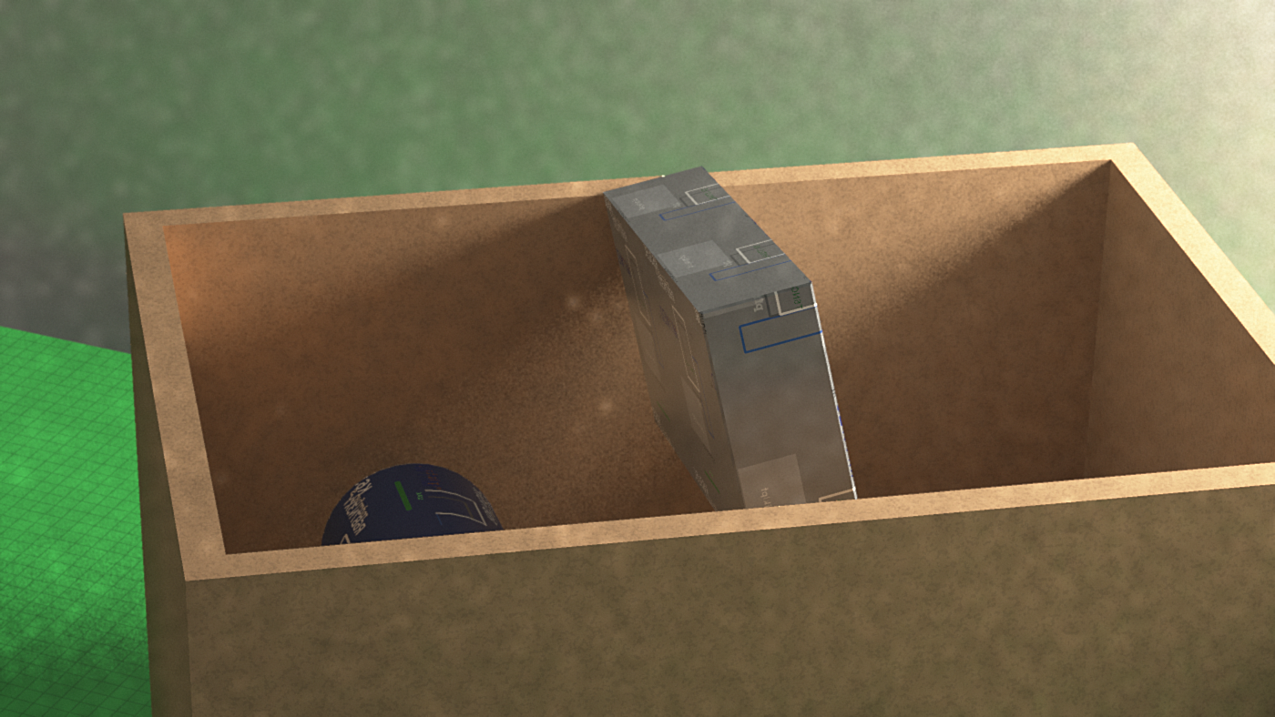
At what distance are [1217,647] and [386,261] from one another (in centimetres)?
34.1

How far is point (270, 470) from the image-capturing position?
4.211 feet

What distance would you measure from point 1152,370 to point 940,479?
0.11 m

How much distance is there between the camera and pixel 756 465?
1118 mm

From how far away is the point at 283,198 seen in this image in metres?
1.64

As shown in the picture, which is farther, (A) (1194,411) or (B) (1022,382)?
(B) (1022,382)

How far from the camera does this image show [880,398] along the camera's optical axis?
4.338ft

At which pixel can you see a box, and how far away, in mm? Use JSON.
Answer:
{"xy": [729, 346], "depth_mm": 1105}

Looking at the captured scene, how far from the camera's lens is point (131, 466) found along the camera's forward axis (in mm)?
1524

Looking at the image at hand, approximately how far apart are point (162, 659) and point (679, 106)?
435 millimetres

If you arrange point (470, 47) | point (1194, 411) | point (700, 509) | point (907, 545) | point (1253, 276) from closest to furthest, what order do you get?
1. point (907, 545)
2. point (1194, 411)
3. point (700, 509)
4. point (1253, 276)
5. point (470, 47)

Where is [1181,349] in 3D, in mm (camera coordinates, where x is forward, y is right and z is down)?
(1235, 195, -3)

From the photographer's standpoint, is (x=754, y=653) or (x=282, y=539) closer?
(x=754, y=653)

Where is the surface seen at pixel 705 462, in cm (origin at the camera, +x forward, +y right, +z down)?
(118.0, 2.3, 3.6)

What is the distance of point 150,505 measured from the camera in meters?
1.20

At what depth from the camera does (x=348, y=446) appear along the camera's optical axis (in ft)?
4.22

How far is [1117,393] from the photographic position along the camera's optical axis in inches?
51.53

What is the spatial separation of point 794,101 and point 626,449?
0.850ft
